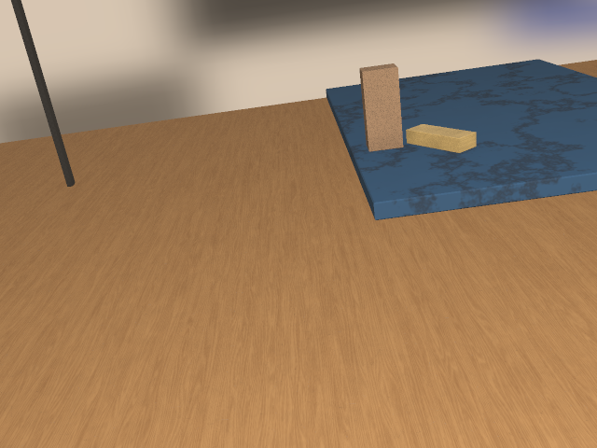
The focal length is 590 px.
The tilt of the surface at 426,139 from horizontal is 90°.
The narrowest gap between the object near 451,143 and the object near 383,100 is 11 mm.
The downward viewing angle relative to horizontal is 23°.
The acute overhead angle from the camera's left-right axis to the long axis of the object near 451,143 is 54°.
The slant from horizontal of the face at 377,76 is 90°.
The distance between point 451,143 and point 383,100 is 149 mm.
